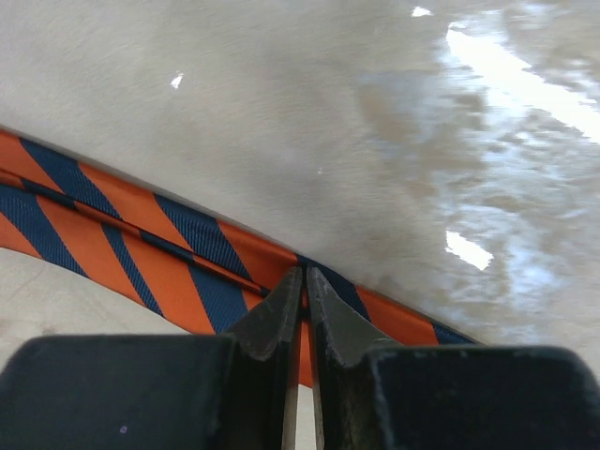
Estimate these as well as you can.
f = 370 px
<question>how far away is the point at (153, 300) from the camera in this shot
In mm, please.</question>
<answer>164</answer>
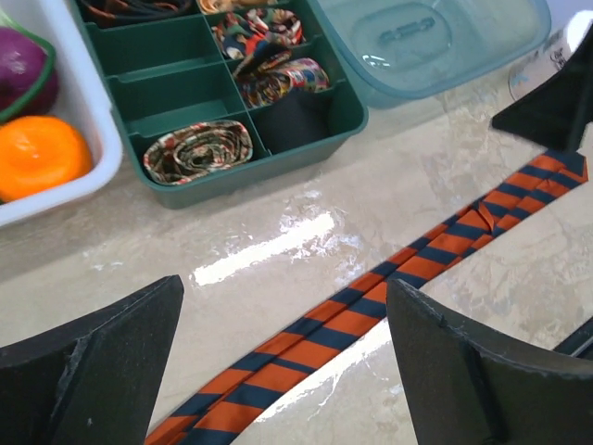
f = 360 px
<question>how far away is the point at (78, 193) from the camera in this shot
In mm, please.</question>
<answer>262</answer>
